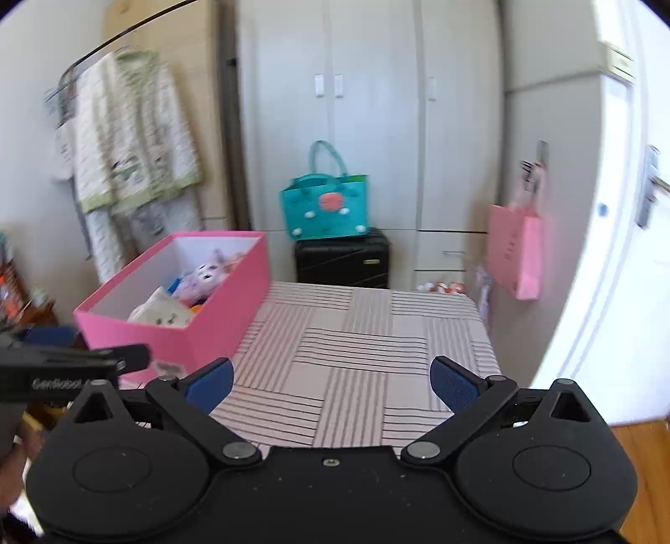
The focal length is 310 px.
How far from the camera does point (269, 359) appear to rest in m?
0.414

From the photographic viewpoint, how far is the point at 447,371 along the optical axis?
0.368ft

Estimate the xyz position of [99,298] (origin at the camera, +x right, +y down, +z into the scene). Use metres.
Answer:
(-0.338, 0.012, 0.366)

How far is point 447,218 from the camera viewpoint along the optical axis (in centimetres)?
122.9

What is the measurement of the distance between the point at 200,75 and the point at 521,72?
4.328ft

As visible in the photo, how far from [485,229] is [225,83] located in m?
1.377

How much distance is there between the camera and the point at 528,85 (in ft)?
2.498

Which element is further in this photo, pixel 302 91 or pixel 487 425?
pixel 302 91

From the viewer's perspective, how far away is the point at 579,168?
0.572 meters

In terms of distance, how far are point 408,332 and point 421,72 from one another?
103.6 cm

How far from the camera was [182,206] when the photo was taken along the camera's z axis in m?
1.283

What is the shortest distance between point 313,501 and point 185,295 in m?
0.510

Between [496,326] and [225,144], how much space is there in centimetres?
144.6

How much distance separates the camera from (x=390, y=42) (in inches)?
34.88

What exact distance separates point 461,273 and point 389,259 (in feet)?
1.517

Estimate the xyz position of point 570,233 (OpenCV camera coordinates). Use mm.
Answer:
(646, -154, 646)

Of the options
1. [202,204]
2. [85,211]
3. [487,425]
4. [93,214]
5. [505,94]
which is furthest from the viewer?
[202,204]

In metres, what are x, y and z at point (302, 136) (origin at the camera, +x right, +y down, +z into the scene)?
(-0.107, -0.595, 1.099)

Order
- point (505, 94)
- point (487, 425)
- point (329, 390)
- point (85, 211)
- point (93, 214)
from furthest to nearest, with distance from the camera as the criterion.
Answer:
point (505, 94) > point (93, 214) > point (85, 211) > point (329, 390) > point (487, 425)

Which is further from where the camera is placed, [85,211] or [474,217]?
[474,217]

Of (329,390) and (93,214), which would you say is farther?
(93,214)

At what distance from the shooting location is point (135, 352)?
0.172 m

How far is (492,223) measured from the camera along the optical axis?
1.037 meters
